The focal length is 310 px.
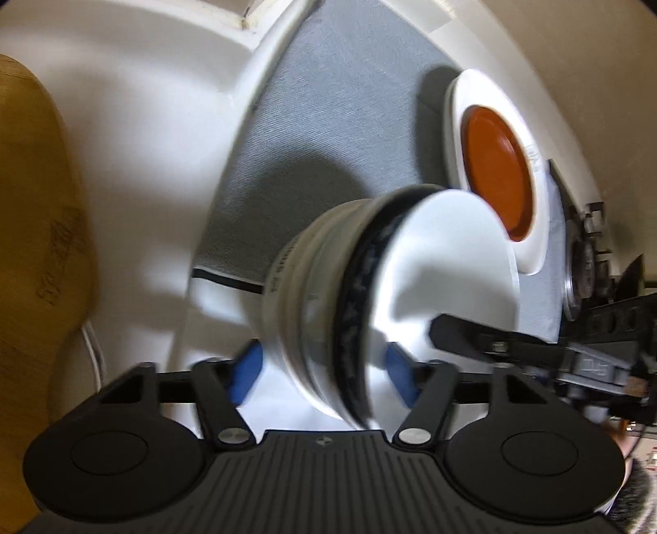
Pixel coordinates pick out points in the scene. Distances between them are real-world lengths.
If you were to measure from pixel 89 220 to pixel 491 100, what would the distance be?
388 mm

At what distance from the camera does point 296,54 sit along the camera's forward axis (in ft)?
0.581

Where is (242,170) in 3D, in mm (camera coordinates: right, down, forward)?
(-48, -62, 167)

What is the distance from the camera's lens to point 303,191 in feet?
0.608

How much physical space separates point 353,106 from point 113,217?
17.6cm

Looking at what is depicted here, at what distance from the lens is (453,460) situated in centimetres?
5.0

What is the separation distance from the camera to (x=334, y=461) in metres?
0.053

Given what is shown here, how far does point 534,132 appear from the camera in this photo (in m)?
0.423

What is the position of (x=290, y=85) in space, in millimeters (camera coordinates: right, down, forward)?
(-23, -128, 178)

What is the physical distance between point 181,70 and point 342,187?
0.432ft

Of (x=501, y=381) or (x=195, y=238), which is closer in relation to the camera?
(x=501, y=381)

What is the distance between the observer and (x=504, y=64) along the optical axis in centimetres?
36.9

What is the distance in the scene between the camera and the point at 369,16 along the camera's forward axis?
21.1 centimetres

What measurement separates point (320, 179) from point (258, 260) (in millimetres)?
66

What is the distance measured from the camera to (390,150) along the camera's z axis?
0.220 meters

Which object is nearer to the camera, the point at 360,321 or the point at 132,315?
the point at 360,321

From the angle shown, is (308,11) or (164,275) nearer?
(164,275)

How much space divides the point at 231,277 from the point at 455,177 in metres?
0.191

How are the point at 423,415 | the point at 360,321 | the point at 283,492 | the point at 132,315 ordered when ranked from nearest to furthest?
1. the point at 283,492
2. the point at 423,415
3. the point at 360,321
4. the point at 132,315

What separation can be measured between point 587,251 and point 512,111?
0.389 meters

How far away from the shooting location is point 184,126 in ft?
0.494

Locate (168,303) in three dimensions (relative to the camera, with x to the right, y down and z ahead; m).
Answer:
(-0.083, 0.013, 0.149)

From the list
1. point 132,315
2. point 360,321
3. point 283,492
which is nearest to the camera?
point 283,492
